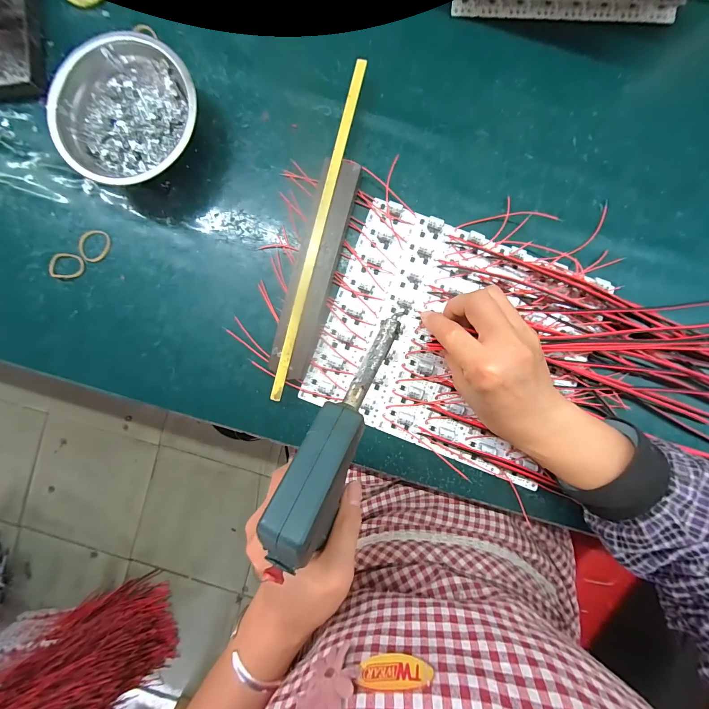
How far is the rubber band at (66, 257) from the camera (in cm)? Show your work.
Edge pixels: (48, 267), (85, 267)
Real size ≈ 3.6 cm
Apparent size = 85 − 48 = 37 px
Focal length ≈ 310 px
Distance from the camera = focal length × real size / apparent size = 310 × 3.6 / 37 = 30.2 cm
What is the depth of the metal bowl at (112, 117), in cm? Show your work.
Edge pixels: (121, 31), (121, 186)
Real size ≈ 13.9 cm
Apparent size = 186 − 31 = 155 px
Distance from the camera = focal length × real size / apparent size = 310 × 13.9 / 155 = 27.8 cm
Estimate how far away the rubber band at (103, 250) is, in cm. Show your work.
Edge pixels: (77, 246), (111, 246)
Real size ≈ 3.3 cm
Apparent size = 111 − 77 = 34 px
Distance from the camera = focal length × real size / apparent size = 310 × 3.3 / 34 = 30.1 cm
